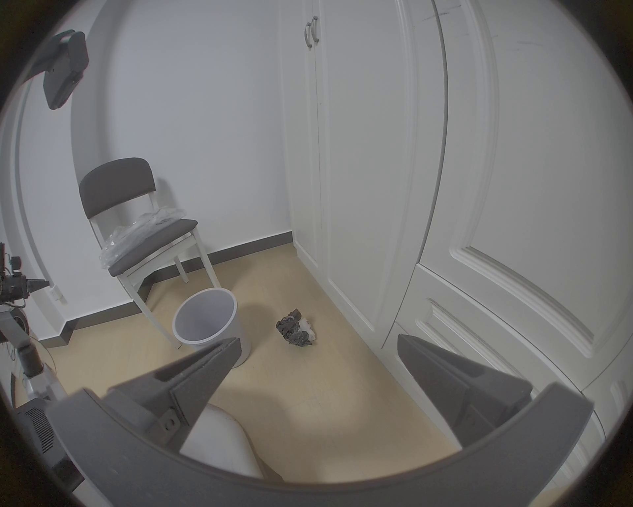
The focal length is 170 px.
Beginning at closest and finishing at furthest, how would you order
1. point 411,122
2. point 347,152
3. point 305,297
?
point 411,122 → point 347,152 → point 305,297

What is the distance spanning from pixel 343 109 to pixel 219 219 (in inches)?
37.61

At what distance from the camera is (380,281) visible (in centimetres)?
42.0

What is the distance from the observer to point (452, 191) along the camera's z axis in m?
0.20

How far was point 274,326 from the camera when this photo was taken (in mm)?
702

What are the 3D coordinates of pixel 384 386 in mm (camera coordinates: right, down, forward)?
(239, 453, 467)

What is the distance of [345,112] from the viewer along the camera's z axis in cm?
33.2

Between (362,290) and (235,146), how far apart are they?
100.0cm

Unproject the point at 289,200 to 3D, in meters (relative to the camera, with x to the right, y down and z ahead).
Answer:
(-0.141, -0.294, 0.910)

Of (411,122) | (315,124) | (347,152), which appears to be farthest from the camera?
(315,124)

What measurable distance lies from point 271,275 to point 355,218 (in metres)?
0.70

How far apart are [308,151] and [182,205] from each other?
82.7cm

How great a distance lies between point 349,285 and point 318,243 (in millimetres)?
233

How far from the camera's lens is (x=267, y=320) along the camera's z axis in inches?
28.66

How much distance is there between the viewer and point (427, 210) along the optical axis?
0.25 m

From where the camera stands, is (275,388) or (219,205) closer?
(275,388)

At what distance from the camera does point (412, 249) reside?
30.1cm

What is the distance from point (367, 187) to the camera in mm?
367

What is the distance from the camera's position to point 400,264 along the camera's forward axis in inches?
13.42

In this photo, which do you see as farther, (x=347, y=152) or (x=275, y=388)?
(x=275, y=388)

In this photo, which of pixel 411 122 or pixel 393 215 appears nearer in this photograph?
pixel 411 122

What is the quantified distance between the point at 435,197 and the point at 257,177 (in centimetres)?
100.4

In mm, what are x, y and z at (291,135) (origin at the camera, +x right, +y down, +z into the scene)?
(-100, -507, 638)
